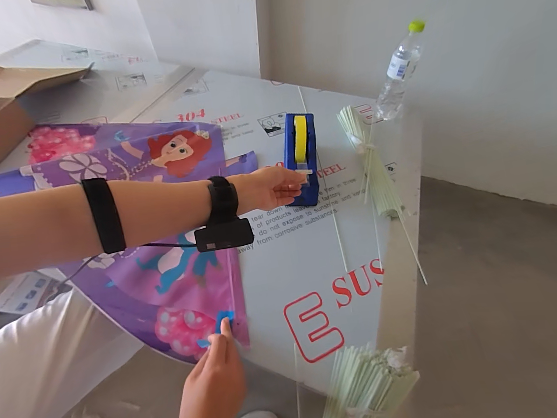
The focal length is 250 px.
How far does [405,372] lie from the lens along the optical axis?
0.29 metres

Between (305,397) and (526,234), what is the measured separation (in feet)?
3.62

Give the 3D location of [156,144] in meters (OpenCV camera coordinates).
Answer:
(-0.308, -0.164, 0.636)

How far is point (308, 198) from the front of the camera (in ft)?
1.71

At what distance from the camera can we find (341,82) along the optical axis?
105.4 centimetres

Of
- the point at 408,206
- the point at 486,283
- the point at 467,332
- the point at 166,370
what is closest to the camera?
the point at 408,206

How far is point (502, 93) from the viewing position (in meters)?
0.99

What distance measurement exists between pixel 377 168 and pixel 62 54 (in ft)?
4.18

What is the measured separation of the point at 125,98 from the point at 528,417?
1.52 meters

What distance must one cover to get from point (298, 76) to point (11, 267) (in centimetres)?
117.4

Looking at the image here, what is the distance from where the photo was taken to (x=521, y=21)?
82.8 centimetres

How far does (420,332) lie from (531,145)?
898mm

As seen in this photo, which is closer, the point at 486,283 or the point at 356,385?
the point at 356,385

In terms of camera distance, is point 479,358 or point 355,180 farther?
point 479,358

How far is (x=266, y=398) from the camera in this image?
722 millimetres

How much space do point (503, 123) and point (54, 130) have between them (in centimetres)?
160.7

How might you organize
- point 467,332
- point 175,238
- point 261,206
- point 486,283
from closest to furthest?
point 261,206 → point 175,238 → point 467,332 → point 486,283

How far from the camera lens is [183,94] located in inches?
32.67

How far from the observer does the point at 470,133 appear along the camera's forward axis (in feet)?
3.68

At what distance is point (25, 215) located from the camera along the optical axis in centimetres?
21.3

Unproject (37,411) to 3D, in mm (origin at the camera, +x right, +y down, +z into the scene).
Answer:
(-325, 272, 340)

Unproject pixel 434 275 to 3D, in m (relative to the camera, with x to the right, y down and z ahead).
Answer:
(0.587, 0.250, 0.952)

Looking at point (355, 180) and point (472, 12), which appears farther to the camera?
point (472, 12)
